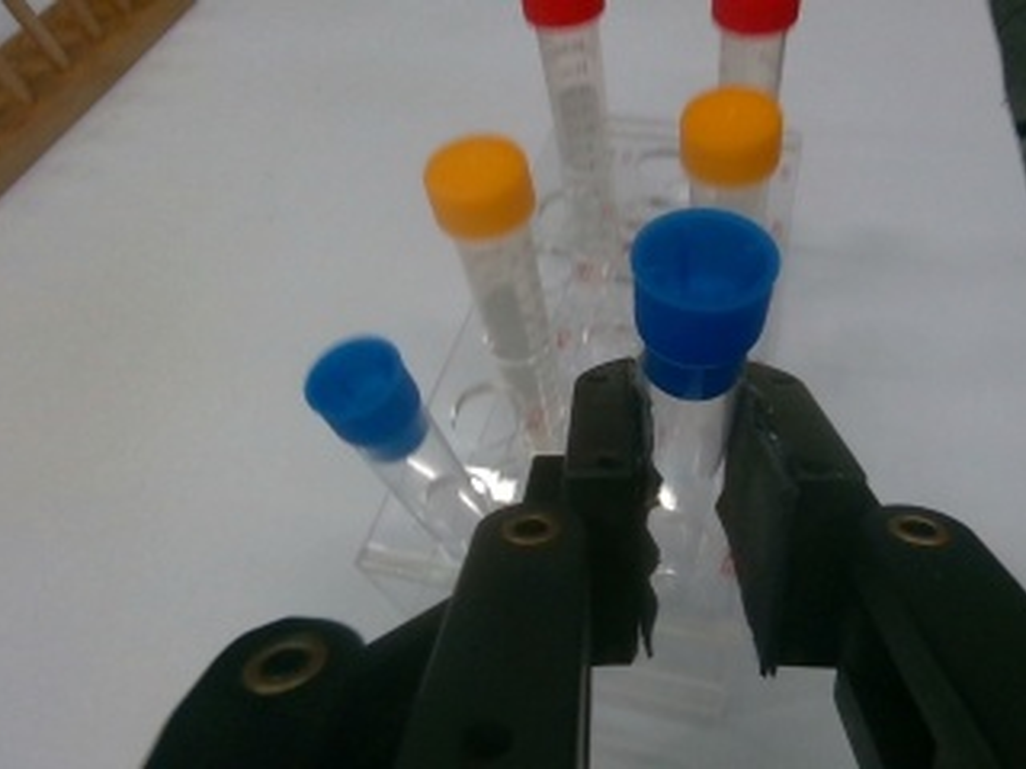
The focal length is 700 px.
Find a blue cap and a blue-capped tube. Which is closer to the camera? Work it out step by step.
Blue cap: pixel (703, 251), depth ≈ 7.2 cm
Blue-capped tube: pixel (363, 395), depth ≈ 11.2 cm
Compare the depths: 7.2 < 11.2
Closer: blue cap
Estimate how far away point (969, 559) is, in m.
0.066
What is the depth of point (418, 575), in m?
0.213
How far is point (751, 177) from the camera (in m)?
0.141
